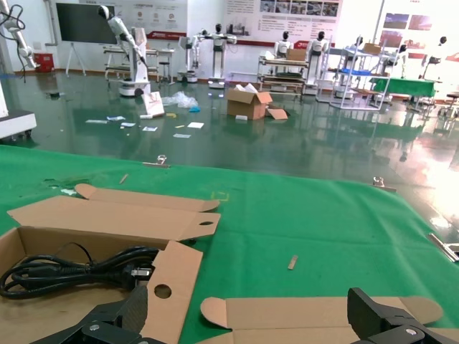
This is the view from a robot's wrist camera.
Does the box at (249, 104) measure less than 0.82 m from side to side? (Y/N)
Y
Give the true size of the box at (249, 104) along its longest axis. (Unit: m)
0.57 m
